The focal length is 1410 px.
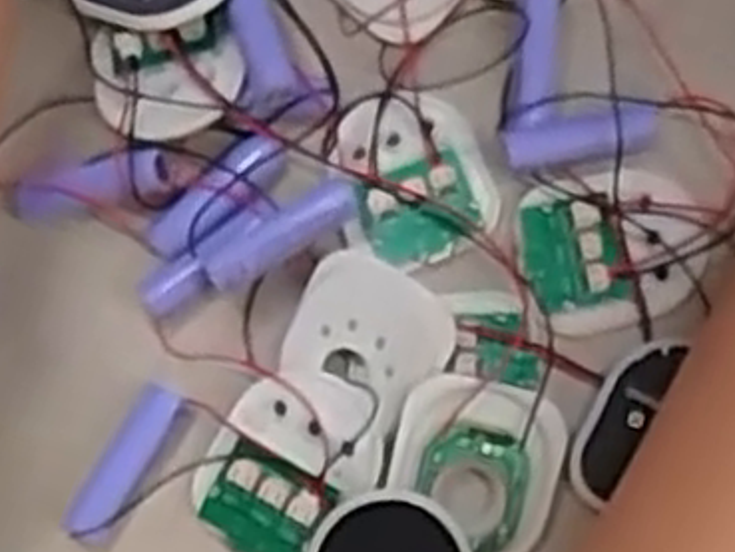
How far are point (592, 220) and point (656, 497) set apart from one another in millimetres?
114

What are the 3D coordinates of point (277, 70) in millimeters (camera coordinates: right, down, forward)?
(-28, -65, 446)

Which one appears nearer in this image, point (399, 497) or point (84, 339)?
point (399, 497)

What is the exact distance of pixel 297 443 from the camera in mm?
426

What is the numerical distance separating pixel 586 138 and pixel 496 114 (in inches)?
1.45

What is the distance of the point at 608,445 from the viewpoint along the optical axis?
0.42 meters

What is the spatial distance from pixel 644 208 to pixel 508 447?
0.287ft

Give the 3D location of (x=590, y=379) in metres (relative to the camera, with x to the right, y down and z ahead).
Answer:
(0.068, 0.031, 0.425)

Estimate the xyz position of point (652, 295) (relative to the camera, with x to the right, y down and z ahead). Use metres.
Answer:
(0.088, 0.006, 0.432)

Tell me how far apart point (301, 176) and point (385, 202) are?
0.107ft

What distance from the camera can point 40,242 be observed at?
1.525ft

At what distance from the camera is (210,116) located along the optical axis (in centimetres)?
44.8

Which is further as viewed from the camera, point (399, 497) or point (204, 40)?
point (204, 40)

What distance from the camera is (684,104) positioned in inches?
17.32

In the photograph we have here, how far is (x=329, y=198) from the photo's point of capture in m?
0.43

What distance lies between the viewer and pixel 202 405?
0.44m

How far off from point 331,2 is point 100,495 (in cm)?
17.4

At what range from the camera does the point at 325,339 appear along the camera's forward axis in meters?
0.43

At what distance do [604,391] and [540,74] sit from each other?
0.336 feet

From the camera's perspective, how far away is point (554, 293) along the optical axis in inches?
16.95
